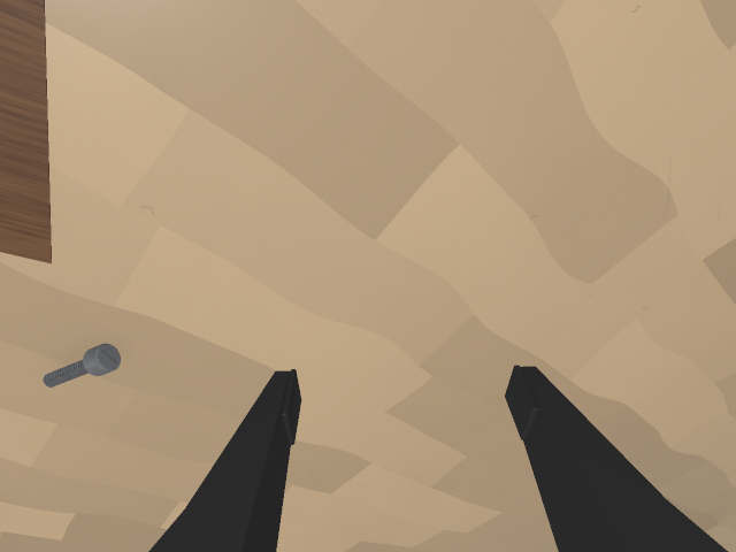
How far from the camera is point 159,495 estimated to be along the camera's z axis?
20.8cm

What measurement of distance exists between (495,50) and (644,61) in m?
0.05

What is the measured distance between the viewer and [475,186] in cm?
12.7

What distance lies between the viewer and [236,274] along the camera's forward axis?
0.14 metres

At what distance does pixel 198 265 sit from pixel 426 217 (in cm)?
8.4

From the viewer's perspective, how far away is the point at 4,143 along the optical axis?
103 millimetres

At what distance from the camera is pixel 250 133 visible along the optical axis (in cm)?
10.9

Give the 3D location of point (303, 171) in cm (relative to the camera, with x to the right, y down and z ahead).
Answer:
(-2.1, -3.3, 11.7)

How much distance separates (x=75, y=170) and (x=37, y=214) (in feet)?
0.07

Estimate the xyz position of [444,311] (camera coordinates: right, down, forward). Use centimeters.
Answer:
(3.3, 1.5, 15.7)

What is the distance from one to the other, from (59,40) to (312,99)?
6.4 centimetres

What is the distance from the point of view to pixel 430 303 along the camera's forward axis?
153 mm

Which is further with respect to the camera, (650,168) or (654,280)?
(654,280)

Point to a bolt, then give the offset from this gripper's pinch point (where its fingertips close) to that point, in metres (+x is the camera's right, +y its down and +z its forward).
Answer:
[91,362], offset (-0.114, 0.002, 0.031)

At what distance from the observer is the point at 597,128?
0.396ft

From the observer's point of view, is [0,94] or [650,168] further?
[650,168]

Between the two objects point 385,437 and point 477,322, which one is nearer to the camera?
point 477,322

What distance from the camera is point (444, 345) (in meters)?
0.17
